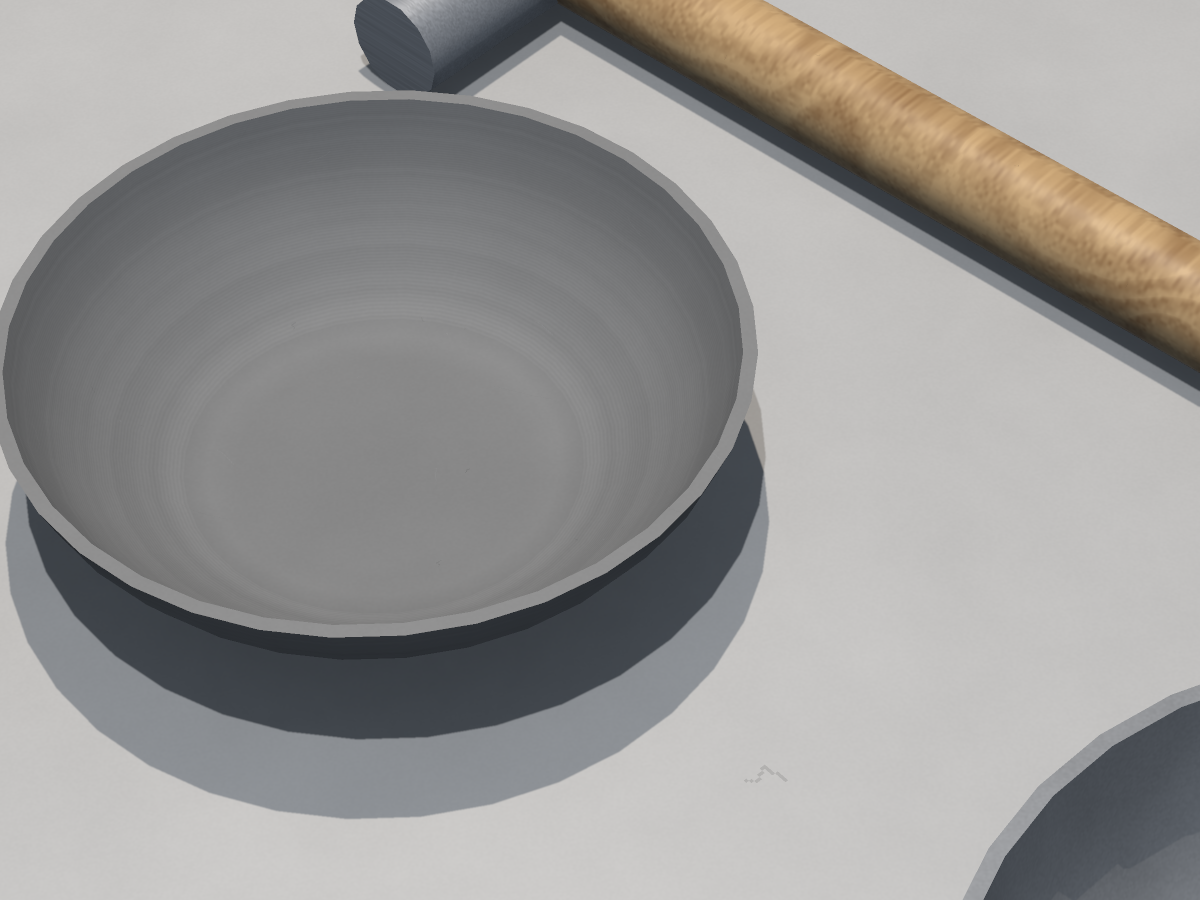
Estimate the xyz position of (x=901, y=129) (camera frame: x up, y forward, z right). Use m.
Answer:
(0.072, 0.649, 0.068)

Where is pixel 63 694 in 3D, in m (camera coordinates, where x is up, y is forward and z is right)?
(-0.048, 0.570, -0.106)

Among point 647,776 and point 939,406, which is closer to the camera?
point 647,776

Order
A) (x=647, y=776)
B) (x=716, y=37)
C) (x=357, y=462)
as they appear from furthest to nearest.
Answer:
(x=716, y=37) > (x=357, y=462) > (x=647, y=776)

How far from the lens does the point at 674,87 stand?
695 mm

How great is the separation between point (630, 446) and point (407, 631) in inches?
3.54

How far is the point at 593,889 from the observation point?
1.767 feet

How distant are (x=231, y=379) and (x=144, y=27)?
0.129 m

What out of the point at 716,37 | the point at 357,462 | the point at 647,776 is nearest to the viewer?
the point at 647,776

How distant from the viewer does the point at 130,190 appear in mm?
615

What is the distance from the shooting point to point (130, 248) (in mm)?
617

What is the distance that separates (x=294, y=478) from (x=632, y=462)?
0.071 meters

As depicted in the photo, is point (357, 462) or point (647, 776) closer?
point (647, 776)

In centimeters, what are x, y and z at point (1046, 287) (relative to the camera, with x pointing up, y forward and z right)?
(3.6, 64.8, 10.0)

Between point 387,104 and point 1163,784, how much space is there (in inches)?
9.32

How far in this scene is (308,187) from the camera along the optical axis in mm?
635

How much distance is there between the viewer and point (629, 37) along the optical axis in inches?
27.24

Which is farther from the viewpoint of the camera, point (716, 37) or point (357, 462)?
point (716, 37)

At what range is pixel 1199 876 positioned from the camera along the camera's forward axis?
0.506m

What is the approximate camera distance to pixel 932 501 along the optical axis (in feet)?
1.983

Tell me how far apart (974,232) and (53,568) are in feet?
0.706

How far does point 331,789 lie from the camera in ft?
1.818

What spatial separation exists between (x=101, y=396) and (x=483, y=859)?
0.134 m
